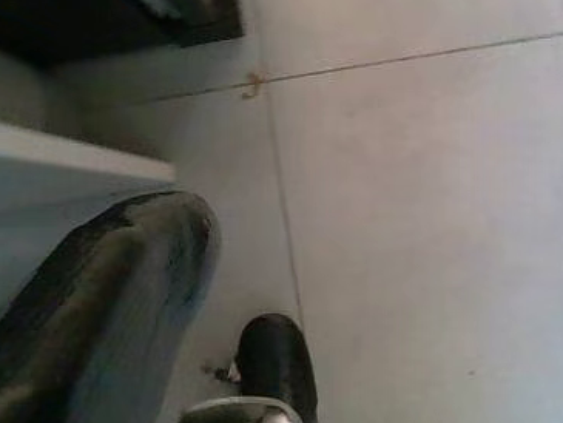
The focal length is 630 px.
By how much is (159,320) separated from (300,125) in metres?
0.56

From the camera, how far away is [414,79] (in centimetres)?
62.2

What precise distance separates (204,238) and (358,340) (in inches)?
21.61

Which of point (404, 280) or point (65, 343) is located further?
point (404, 280)

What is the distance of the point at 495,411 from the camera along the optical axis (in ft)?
2.01

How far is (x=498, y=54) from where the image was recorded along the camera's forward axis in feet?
1.99

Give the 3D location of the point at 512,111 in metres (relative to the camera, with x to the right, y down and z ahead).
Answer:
(0.234, -0.100, 0.607)

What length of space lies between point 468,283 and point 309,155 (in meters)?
0.21

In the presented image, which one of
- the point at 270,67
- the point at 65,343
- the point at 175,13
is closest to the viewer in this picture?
the point at 65,343

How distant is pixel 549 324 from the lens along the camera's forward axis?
603 mm

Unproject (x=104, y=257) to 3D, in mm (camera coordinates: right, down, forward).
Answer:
(-20, 5, 74)

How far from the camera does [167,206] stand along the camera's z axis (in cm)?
9.2

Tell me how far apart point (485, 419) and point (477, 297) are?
0.12 metres

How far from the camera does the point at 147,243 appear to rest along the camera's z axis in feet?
0.26

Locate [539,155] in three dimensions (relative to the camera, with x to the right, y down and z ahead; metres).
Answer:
(0.259, -0.056, 0.603)

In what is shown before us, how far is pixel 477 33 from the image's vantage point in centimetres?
60.7

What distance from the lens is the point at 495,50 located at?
1.995 feet

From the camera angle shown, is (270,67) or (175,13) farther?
(270,67)

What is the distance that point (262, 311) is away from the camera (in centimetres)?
65.0

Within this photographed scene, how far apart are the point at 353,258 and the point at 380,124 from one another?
0.456ft

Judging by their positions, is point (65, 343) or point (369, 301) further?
point (369, 301)

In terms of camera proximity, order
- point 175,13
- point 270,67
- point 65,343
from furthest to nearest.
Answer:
1. point 270,67
2. point 175,13
3. point 65,343

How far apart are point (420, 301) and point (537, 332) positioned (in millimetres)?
120
